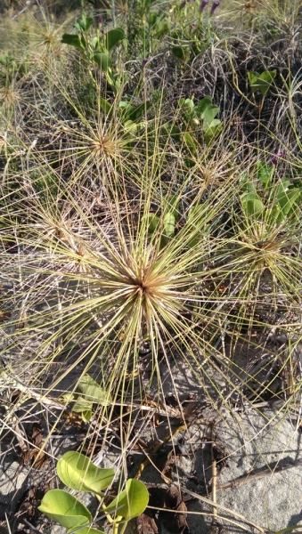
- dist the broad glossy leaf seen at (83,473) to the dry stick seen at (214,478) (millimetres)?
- 159 mm.
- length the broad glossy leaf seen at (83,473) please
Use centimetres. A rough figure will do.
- 6 cm.
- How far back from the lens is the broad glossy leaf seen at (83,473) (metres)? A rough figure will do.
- 0.84 m.
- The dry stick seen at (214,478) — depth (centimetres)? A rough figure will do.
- 89 cm.
